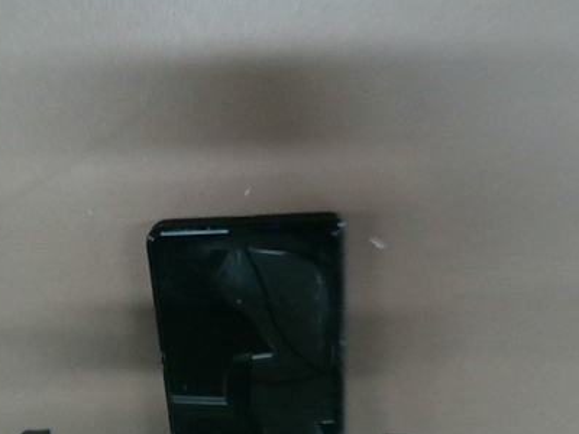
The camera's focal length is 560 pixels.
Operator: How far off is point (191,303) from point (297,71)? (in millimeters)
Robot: 90 mm
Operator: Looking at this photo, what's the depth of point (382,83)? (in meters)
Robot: 0.197 m
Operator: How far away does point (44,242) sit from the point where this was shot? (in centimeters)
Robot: 20.9 cm
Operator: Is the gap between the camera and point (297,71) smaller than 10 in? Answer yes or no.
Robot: Yes
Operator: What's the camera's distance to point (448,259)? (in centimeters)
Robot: 21.7 cm
